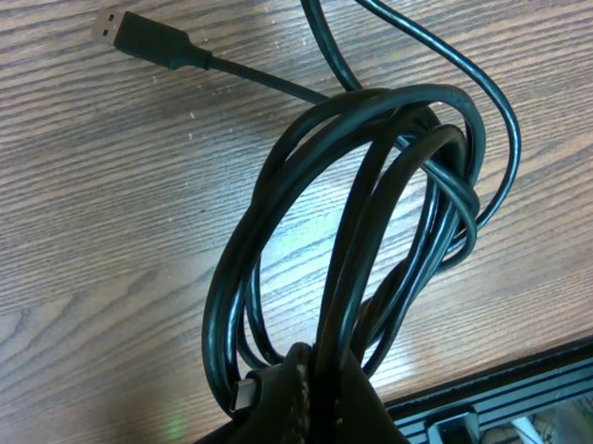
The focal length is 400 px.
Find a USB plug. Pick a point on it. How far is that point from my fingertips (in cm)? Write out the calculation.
Where the fingertips would meet: pixel (323, 364), depth ≈ 9.5 cm
USB plug: pixel (141, 37), depth ≈ 17.0 cm
Ahead = object depth − fingertip depth = 17.0 − 9.5 = 7.5 cm
Right of the fingertips ≈ -7.8 cm
Down from the fingertips ≈ -11.3 cm
Total distance = √(ahead² + right² + down²) = √(7.5² + (-7.8)² + (-11.3)²) = 15.6 cm
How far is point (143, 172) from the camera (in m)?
0.21
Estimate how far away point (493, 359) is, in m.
0.35
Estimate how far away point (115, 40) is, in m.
0.17
